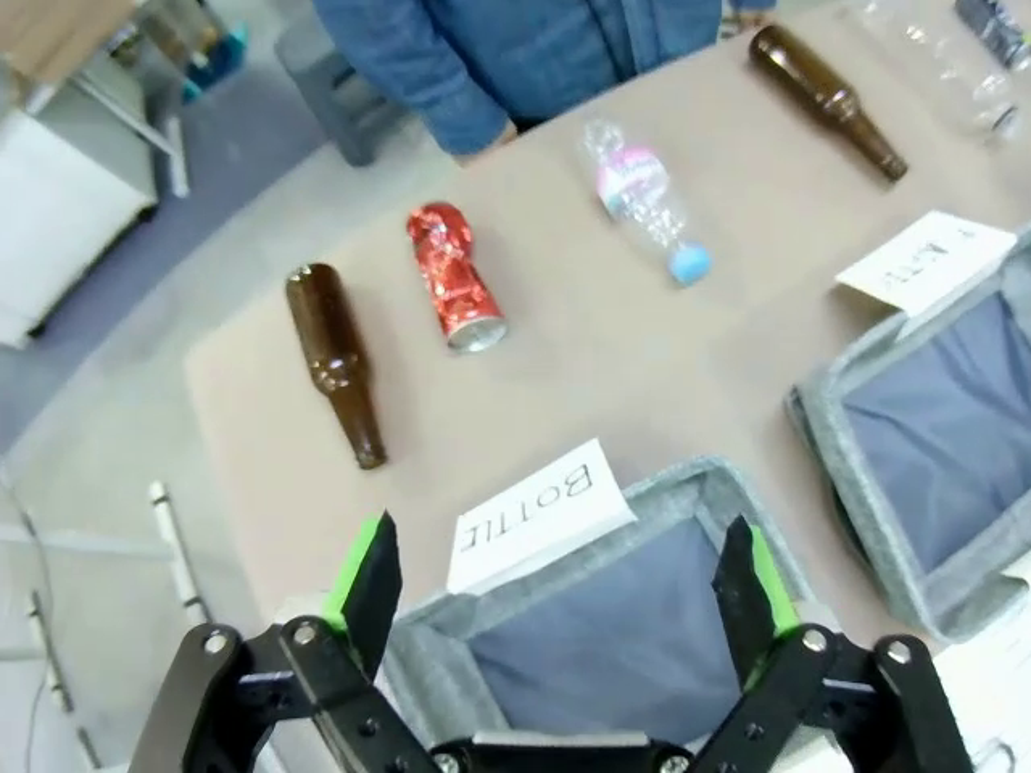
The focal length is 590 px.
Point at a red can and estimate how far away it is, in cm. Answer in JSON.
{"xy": [474, 326], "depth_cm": 47.4}
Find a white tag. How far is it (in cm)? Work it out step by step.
Pixel: (571, 503)
Edges: (452, 562), (614, 479)
Apparent size = sqrt((614 - 452)^2 + (562 - 479)^2) = 182 px
Physical size ≈ 12.9 cm
Depth = focal length * physical size / apparent size = 590 * 12.9 / 182 = 41.8 cm
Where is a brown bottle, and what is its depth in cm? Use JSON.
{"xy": [778, 52], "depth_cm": 45.1}
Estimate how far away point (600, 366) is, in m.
0.474
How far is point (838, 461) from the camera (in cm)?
34.3
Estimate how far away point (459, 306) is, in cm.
46.4
